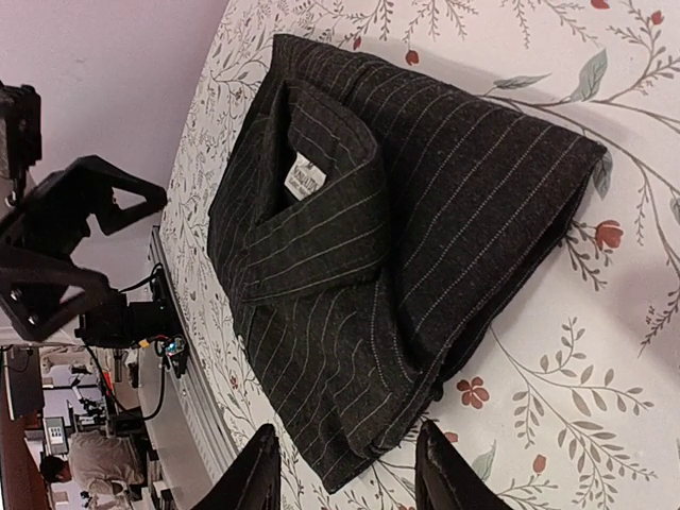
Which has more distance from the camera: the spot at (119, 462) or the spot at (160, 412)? The more distant is the spot at (119, 462).
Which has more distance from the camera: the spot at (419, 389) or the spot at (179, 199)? The more distant is the spot at (179, 199).
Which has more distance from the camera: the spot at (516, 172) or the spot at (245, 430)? The more distant is the spot at (245, 430).
